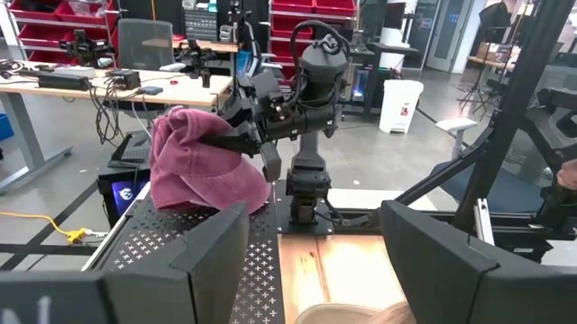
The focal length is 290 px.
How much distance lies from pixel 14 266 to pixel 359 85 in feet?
12.56

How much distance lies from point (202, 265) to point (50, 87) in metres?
2.19

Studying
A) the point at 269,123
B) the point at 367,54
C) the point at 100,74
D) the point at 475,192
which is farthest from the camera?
the point at 367,54

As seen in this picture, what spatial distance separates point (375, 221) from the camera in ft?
2.09

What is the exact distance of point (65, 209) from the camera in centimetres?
191.7

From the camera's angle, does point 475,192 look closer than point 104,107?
Yes

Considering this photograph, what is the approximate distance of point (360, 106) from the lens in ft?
13.47

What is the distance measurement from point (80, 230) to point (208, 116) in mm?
1780

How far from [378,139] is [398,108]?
0.46 m

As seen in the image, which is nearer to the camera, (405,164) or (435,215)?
(435,215)

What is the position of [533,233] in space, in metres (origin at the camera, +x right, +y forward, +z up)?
(0.561, 0.668, -0.160)

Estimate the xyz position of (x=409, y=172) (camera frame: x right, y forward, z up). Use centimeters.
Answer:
(112.7, 275.9, -7.4)

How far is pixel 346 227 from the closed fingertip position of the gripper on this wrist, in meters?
0.56

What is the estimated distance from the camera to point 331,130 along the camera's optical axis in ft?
1.58

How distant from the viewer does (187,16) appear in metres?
3.88

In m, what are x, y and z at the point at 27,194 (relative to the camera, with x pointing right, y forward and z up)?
(-1.838, 2.012, -0.212)

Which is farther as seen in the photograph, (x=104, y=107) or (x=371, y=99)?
(x=371, y=99)

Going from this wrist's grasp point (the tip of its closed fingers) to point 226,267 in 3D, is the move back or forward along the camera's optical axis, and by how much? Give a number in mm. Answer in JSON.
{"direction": "back", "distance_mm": 29}

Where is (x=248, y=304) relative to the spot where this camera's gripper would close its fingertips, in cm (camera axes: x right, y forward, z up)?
(-5.8, 21.4, -13.7)

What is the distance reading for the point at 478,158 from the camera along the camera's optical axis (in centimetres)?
57.7

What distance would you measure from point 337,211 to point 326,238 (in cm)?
6.9

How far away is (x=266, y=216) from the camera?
0.47 metres

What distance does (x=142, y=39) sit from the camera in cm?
246.1

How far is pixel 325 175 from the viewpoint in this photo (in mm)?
586

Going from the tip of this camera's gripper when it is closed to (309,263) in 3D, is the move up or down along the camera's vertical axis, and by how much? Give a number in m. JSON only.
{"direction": "down", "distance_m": 0.173}

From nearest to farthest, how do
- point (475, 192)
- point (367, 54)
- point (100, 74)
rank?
point (475, 192) → point (100, 74) → point (367, 54)

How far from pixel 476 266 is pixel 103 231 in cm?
212.5
